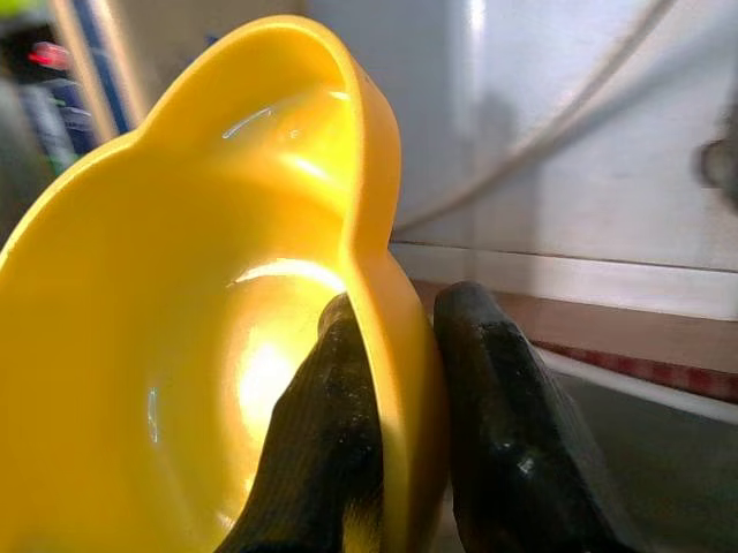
Identify the one closer to the camera: the spot at (450, 149) or the spot at (129, 520). Answer in a sentence. Between the spot at (450, 149) and the spot at (129, 520), the lens is nearest to the spot at (129, 520).
Estimate depth: the spot at (580, 125). (in mm) Answer in a sentence. By my estimate, the spot at (580, 125) is 311 mm from the camera.
What's the depth of the spot at (471, 389) in this frame (mm)? Answer in a sentence. The distance between the lens and the spot at (471, 389) is 62 mm.
